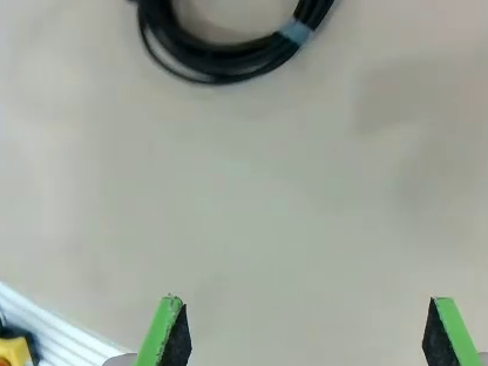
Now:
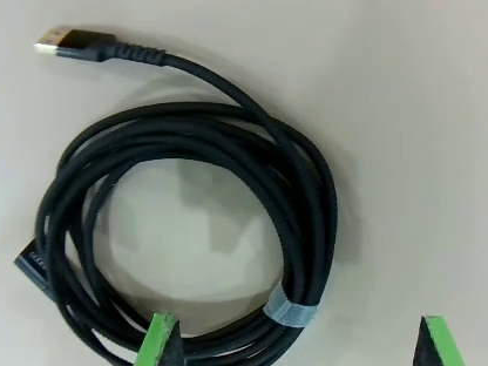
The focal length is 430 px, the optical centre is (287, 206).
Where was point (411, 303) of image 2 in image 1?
[376, 75]
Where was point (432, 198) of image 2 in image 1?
[408, 2]
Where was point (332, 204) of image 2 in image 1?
out of view
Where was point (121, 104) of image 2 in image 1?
out of view
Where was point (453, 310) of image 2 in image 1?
[405, 95]
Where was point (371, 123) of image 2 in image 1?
out of view
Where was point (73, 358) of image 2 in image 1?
[104, 69]
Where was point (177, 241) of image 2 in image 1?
out of view
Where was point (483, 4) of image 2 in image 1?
out of view
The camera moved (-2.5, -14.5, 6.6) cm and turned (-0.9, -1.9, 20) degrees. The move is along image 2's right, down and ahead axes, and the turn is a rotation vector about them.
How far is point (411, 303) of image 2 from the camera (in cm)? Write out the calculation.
Same point in image 1: (376, 75)
Lens distortion: too large to triangulate
Estimated depth ≈ 18.8 cm
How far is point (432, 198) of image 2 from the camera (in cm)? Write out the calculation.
Same point in image 1: (408, 2)
Lens distortion: too large to triangulate
Estimated depth ≈ 16.7 cm
